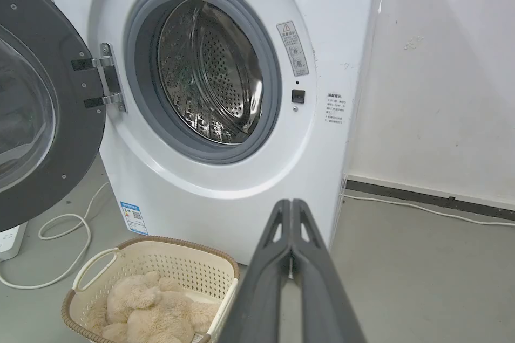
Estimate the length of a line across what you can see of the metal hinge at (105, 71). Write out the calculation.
Real span ~ 11.6 cm
Endpoints: (99, 47), (113, 104)
Span in pixels = sqrt((113 - 99)**2 + (104 - 47)**2) = 59 px
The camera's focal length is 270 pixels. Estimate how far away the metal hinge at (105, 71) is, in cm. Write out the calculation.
Depth = focal length * real span / span in pixels = 270 * 11.6 / 59 = 53.1 cm
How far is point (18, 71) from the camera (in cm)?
41.5
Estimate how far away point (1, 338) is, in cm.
54.6
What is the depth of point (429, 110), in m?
0.87
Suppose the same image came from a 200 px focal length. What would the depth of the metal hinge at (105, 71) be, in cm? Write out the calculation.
Depth = focal length * real span / span in pixels = 200 * 11.6 / 59 = 39.3 cm
